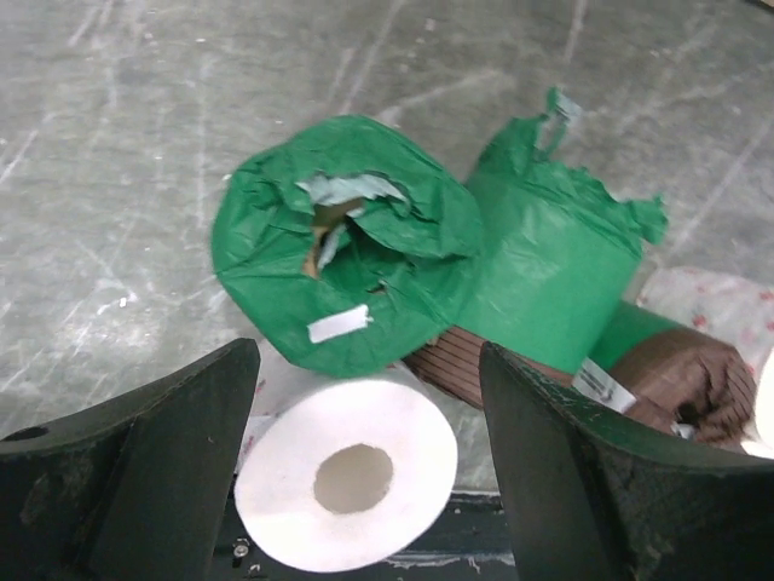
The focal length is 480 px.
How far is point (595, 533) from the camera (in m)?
0.064
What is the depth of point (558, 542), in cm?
7.8
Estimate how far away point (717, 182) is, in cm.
38.2
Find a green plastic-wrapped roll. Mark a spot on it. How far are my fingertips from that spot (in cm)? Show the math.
Where the fingertips would meet: at (389, 353), depth ≈ 14.9 cm
Green plastic-wrapped roll: at (562, 245), depth ≈ 24.3 cm
Ahead = object depth - fingertip depth = 24.3 - 14.9 = 9.4 cm
Right of the fingertips ≈ 9.0 cm
Down from the fingertips ≈ -4.4 cm
Straight-line distance = √(ahead² + right² + down²) = √(9.4² + 9.0² + (-4.4)²) = 13.7 cm
